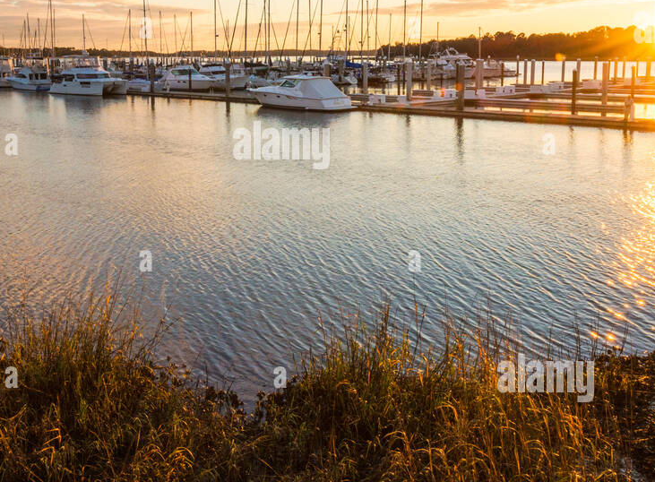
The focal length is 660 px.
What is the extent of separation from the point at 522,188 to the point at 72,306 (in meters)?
14.3

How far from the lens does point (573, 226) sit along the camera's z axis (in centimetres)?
1557

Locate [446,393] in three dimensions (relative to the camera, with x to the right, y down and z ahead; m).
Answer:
(1.11, 1.42, 6.44)

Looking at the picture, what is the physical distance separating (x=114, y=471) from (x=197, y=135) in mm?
29900

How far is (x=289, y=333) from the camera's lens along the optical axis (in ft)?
30.9

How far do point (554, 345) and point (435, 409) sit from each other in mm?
3276

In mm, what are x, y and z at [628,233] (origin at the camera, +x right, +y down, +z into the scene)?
(6526, -202, 14915)

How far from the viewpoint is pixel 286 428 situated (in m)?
6.43

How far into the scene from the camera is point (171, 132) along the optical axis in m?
35.6

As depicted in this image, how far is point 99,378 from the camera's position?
6.79 meters

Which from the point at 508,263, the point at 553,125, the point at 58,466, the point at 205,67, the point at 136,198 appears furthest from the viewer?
the point at 205,67

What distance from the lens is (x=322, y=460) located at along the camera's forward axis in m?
5.88

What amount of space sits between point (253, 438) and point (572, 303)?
6243mm

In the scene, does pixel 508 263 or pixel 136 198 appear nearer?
pixel 508 263

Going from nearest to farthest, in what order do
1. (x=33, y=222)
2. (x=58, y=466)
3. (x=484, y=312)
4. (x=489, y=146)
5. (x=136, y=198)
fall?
(x=58, y=466) → (x=484, y=312) → (x=33, y=222) → (x=136, y=198) → (x=489, y=146)

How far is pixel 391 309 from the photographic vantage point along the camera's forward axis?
10.2 meters

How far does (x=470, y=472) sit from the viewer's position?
5.30 metres

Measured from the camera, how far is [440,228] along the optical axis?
50.7ft

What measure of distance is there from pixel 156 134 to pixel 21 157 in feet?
29.9

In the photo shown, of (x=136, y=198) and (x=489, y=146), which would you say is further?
(x=489, y=146)

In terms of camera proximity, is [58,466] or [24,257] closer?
[58,466]

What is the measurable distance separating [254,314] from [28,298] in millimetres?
3707

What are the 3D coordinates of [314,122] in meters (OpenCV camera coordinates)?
(-0.84, -7.25, 39.76)
